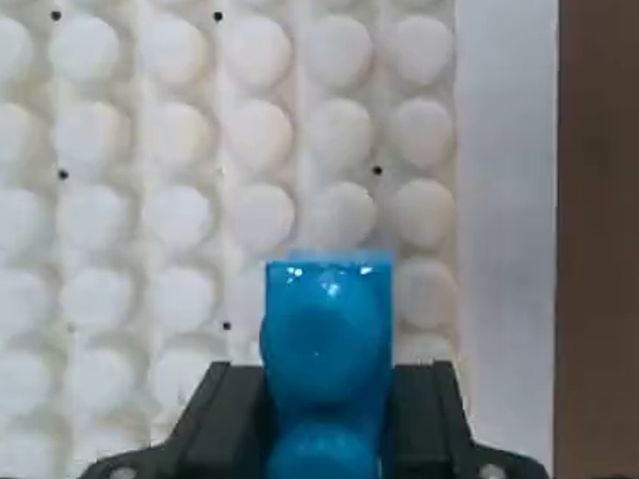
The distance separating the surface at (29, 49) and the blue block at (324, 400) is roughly 18.6 centimetres.
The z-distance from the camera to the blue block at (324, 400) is 13.4 centimetres.
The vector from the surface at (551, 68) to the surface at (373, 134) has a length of 8.5 centimetres.
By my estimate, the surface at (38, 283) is 26.1 centimetres from the camera.
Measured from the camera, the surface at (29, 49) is 24.5 centimetres away.
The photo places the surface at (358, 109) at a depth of 24.8 centimetres.
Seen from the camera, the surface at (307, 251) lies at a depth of 26.0 centimetres.
